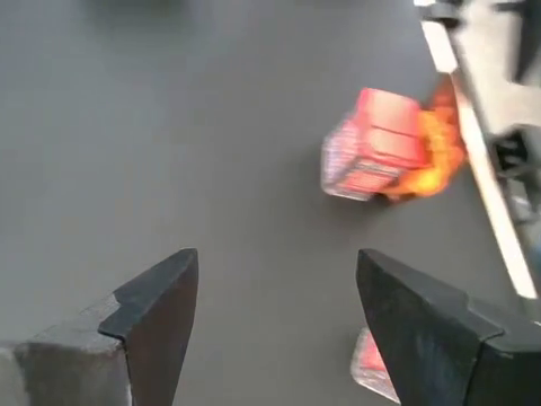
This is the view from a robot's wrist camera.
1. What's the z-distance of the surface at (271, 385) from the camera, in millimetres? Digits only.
286
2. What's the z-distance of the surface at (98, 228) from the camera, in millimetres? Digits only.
292
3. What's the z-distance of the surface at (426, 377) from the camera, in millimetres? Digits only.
76
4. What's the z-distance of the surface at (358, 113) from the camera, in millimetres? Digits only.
318
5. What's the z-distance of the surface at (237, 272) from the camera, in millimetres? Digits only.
310
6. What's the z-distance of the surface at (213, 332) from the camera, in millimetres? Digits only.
288
